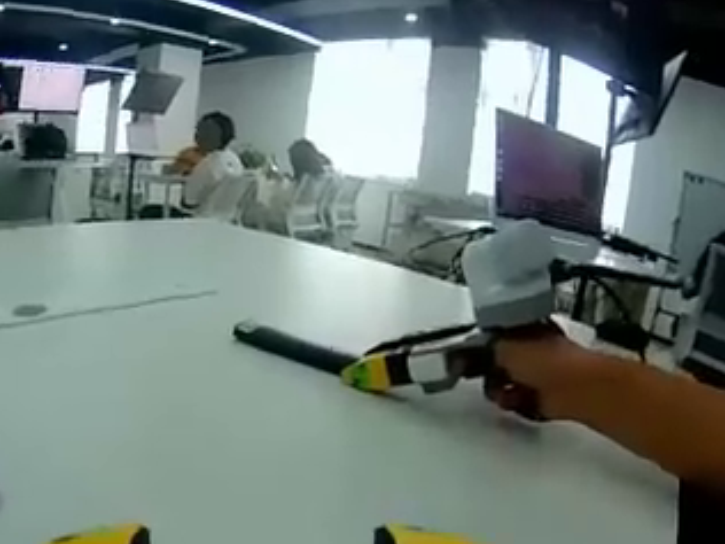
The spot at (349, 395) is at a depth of 38.4 centimeters.
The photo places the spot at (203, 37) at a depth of 572.1 centimeters.
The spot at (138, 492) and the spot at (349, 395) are 20.0 centimeters apart.
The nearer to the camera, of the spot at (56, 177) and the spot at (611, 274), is the spot at (611, 274).
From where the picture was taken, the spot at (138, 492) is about 21.6 centimeters away.
